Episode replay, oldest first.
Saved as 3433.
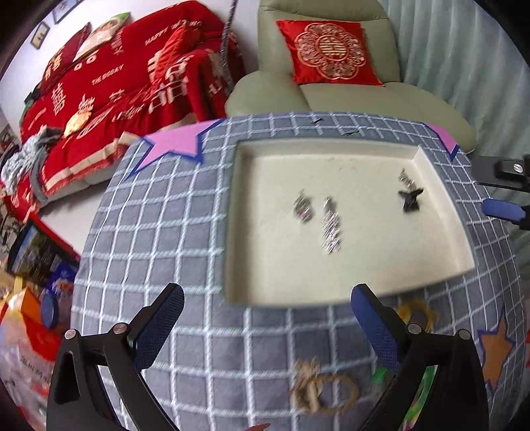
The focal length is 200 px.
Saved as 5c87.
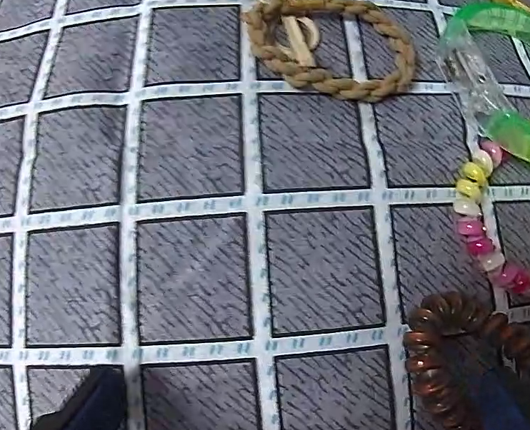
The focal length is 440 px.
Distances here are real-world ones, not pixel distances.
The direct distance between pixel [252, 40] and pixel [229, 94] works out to 2.7 centimeters.
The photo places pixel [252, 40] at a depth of 17.6 centimeters.
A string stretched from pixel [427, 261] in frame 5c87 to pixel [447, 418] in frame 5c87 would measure 5.9 centimeters.
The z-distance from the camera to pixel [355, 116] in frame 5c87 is 17.1 centimeters.
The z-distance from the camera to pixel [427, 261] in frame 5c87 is 15.6 centimeters.
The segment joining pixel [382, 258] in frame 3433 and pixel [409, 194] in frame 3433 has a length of 9.4 centimeters.
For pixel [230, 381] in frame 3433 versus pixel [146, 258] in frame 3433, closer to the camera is pixel [230, 381] in frame 3433.
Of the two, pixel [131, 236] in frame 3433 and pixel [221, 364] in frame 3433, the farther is pixel [131, 236] in frame 3433.
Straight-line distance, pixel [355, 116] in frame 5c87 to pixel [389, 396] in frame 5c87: 10.8 centimeters.
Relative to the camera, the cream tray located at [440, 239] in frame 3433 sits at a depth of 19.5 centimeters.
